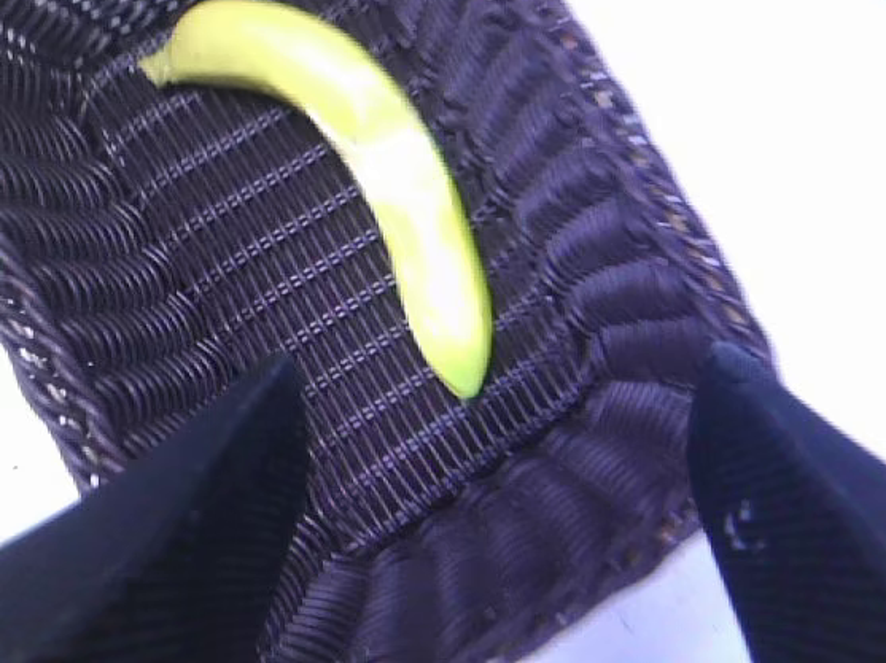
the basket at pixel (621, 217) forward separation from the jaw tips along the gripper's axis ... 0.154 m
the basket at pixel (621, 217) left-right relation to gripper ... right
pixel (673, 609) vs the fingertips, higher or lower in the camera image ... lower
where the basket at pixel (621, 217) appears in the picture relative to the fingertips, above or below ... above
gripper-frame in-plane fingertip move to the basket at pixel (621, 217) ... 0.044 m right, then 0.029 m down
